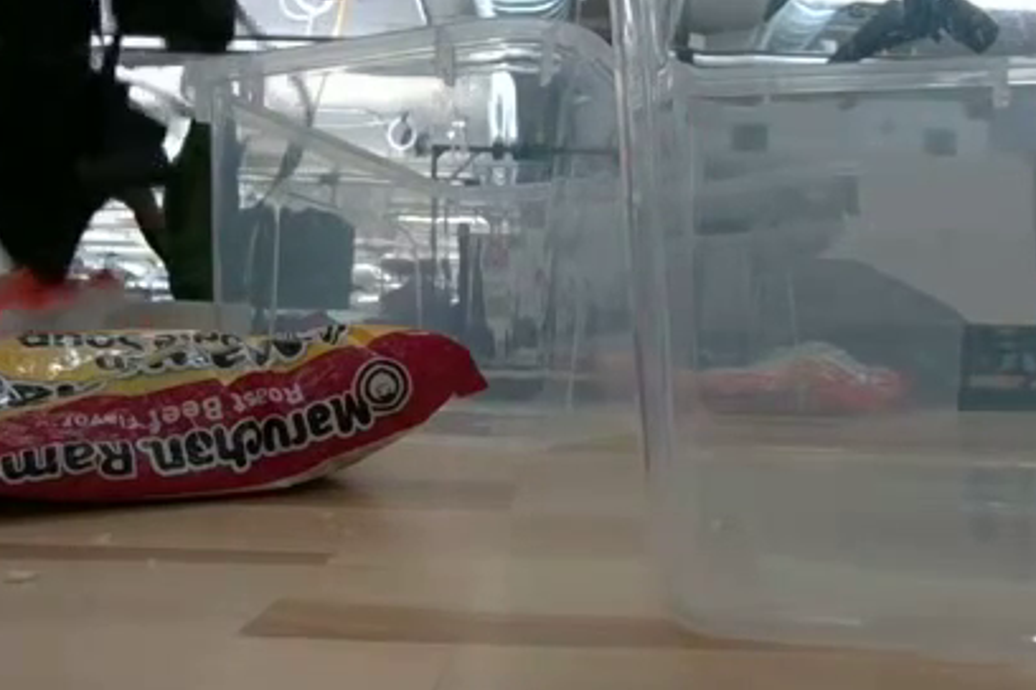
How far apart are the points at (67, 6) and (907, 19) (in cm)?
51.2
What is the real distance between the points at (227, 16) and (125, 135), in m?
0.10
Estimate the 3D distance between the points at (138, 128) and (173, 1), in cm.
8.7
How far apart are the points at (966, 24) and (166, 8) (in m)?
0.50
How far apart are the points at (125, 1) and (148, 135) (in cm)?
9.1
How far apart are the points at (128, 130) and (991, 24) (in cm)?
55.7
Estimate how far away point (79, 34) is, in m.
0.47
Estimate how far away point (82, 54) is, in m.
0.48
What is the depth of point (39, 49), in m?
0.46
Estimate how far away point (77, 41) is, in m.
0.47
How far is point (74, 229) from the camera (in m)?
0.50
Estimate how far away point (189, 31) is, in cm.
50.5
